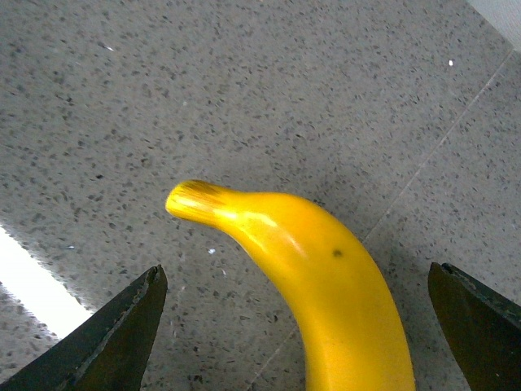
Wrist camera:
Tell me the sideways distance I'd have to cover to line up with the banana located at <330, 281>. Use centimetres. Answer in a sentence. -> Laterally, the banana located at <330, 281> lies away from the gripper tips by 1.6 cm right.
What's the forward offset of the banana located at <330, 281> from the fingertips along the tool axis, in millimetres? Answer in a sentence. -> The approach-axis offset between the TCP and the banana located at <330, 281> is 8 mm.
